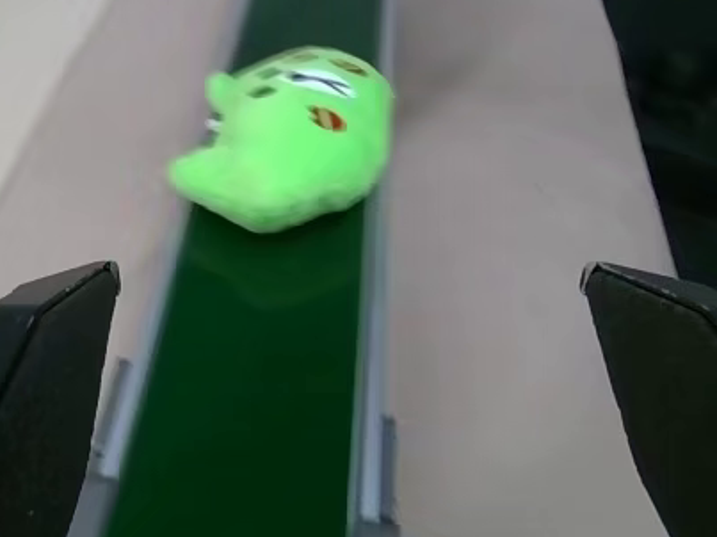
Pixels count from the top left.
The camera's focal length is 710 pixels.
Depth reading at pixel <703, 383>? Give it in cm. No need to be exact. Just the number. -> 8
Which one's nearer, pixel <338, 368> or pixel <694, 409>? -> pixel <694, 409>
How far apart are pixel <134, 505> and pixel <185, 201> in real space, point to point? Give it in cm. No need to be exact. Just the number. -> 13
